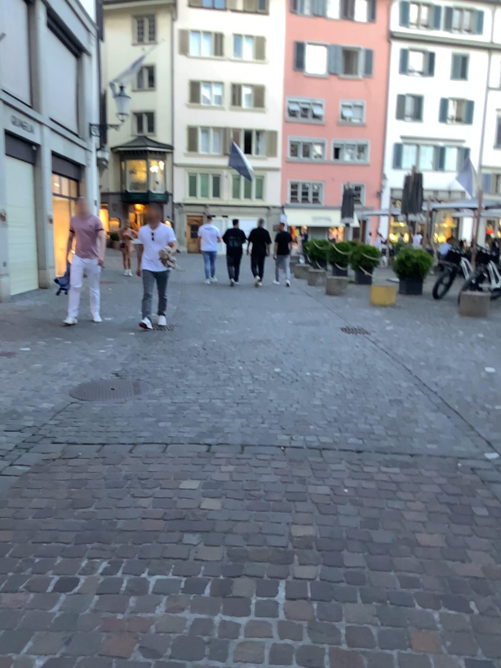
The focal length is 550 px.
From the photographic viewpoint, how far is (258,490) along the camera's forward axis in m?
2.80

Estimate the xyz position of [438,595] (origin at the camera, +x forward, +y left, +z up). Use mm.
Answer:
(1998, -685, -973)

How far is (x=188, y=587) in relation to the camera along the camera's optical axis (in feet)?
6.63

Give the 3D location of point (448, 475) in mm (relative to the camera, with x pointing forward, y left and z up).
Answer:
(3020, -1093, -813)

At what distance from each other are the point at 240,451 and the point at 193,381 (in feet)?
5.35

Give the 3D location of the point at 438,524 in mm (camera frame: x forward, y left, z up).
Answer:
(2488, -853, -894)

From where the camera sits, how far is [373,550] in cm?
226

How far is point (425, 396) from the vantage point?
14.8 ft

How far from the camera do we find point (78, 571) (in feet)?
7.00

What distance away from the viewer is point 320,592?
200cm

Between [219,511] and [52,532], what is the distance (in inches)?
29.3

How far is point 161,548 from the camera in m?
2.28

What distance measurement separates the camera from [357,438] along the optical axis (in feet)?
11.7

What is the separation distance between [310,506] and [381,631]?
2.79 feet

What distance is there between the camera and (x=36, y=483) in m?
2.94

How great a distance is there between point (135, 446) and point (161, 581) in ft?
4.69
